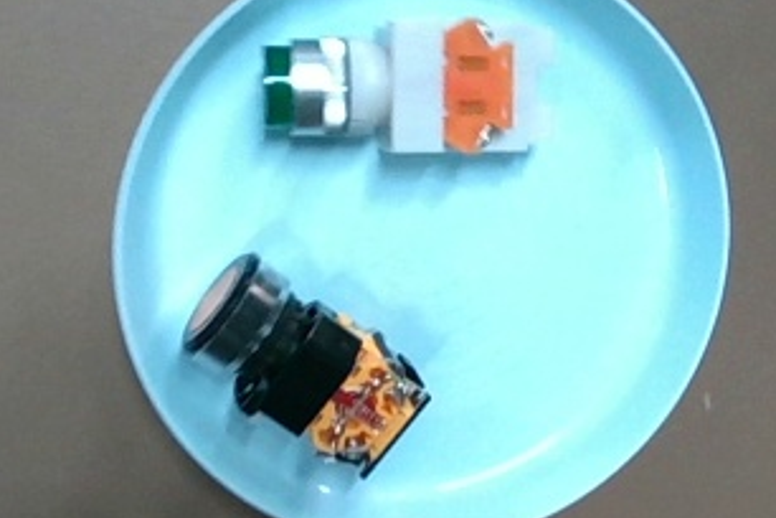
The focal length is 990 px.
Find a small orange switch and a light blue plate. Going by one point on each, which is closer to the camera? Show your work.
Small orange switch: pixel (478, 64), depth ≈ 26.9 cm
Light blue plate: pixel (543, 280), depth ≈ 31.0 cm
Compare the depths: 26.9 < 31.0
Closer to the camera: small orange switch
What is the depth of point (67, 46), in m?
0.278
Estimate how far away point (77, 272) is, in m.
0.290
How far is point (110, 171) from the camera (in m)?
0.287
